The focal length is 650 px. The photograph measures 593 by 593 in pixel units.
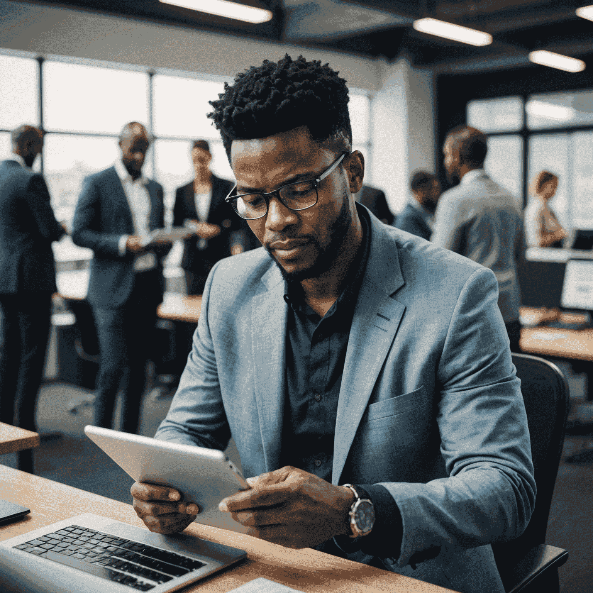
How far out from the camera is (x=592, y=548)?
268cm

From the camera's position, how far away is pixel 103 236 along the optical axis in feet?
11.2

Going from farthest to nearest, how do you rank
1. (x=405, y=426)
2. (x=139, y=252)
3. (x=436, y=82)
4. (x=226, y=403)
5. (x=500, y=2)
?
(x=436, y=82) > (x=500, y=2) > (x=139, y=252) > (x=226, y=403) > (x=405, y=426)

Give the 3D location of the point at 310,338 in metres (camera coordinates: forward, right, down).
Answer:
(1.31, 0.03, 0.08)

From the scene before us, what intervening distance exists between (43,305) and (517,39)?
263 inches

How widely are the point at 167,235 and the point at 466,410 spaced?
8.59 ft

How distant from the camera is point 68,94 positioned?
6234 mm

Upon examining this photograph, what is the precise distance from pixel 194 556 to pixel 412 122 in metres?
8.88

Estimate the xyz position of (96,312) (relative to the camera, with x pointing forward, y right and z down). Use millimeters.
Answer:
(3473, -1063, 83)

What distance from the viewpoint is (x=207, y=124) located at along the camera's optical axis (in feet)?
24.2

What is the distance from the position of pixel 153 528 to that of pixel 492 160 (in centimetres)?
949

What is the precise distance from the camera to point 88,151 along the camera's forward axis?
6426 millimetres

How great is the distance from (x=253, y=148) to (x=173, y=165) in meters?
6.24

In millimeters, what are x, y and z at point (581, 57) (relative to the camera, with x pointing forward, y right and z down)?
(8430, 3669, -3082)

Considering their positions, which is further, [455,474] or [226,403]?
[226,403]

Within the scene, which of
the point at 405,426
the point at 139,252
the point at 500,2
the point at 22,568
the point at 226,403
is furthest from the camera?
the point at 500,2

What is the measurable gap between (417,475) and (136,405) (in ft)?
8.71

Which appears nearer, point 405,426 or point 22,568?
point 22,568

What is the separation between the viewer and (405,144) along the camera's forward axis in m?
9.05

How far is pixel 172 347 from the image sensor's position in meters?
5.06

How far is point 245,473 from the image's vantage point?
131cm

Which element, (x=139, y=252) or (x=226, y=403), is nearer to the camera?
(x=226, y=403)

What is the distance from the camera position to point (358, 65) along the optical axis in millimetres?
8898
